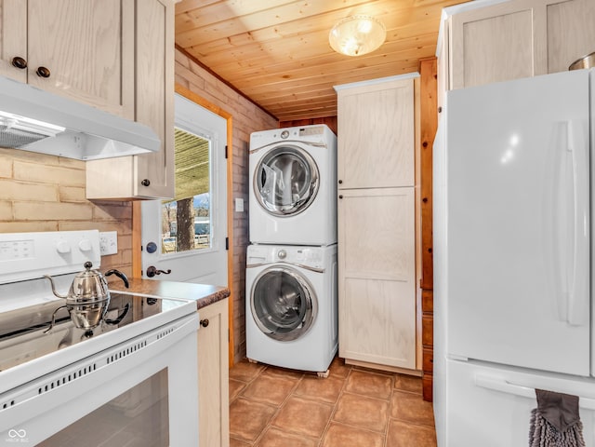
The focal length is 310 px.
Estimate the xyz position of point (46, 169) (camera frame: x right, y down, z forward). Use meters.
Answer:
(-1.09, -0.23, 1.37)

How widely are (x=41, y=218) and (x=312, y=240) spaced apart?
169cm

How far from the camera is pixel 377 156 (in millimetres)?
2549

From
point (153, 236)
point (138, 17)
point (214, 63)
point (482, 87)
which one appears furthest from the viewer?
point (214, 63)

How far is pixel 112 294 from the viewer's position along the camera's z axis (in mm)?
1354

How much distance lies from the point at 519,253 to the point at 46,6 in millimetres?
1874

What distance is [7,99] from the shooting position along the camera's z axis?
2.65 ft

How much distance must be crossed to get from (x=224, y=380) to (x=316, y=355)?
1148mm

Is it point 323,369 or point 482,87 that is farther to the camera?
point 323,369

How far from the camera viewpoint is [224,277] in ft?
8.55

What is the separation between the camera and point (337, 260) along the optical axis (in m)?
2.72

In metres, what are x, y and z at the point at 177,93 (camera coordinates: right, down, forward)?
(-0.81, -0.87, 2.11)

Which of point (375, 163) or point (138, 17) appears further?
point (375, 163)

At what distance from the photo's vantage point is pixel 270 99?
9.98ft

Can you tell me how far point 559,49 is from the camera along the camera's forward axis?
1548 mm

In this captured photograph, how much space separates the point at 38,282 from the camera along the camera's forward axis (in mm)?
1283

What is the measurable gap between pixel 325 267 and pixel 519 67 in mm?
1700

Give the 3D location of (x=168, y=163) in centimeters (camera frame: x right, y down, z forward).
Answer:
(-66, -31, 160)

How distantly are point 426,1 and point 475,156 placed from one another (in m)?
1.02

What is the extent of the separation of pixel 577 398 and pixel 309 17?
6.89 ft

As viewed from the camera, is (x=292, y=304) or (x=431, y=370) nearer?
(x=431, y=370)

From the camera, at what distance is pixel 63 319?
1.02 metres

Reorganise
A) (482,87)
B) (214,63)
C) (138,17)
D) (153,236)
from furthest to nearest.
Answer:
(214,63), (153,236), (138,17), (482,87)
